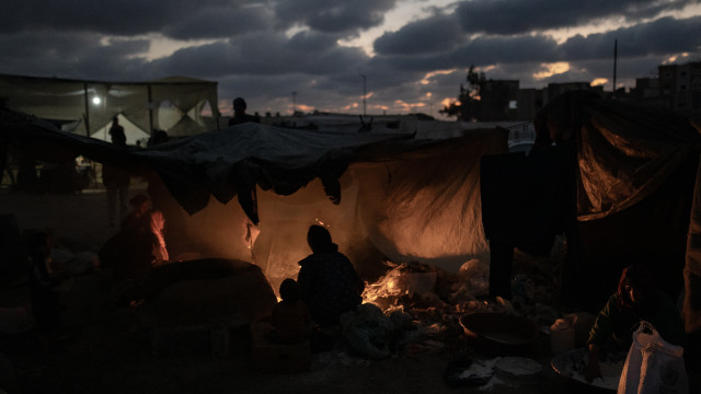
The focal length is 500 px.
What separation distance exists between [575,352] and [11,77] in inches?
559

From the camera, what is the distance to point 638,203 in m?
4.53

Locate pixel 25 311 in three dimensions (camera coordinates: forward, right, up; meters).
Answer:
(4.82, -3.15, -1.11)

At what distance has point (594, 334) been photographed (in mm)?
3586

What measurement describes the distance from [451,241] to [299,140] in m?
2.52

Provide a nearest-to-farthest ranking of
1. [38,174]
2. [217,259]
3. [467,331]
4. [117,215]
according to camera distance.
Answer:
[467,331]
[217,259]
[117,215]
[38,174]

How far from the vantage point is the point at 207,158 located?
538cm

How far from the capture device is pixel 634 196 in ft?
14.5

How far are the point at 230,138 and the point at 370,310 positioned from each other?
2.81 m

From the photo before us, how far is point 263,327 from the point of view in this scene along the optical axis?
4500 millimetres

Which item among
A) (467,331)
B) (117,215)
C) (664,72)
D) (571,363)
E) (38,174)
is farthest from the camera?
(664,72)

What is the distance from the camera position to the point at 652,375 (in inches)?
115

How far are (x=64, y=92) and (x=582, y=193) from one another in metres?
13.5

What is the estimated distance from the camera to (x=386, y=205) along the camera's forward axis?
7430 millimetres

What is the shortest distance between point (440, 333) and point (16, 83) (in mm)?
13009

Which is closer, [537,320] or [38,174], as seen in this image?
[537,320]

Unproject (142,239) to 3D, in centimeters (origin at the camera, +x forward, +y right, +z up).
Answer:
(663, -277, -56)

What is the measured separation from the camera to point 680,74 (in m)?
36.0

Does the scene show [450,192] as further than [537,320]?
Yes

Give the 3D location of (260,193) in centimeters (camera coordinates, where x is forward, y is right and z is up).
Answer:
(691, -126, 5)

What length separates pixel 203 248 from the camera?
7.30 m

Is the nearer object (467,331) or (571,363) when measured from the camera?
(571,363)

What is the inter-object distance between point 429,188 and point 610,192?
2592 mm
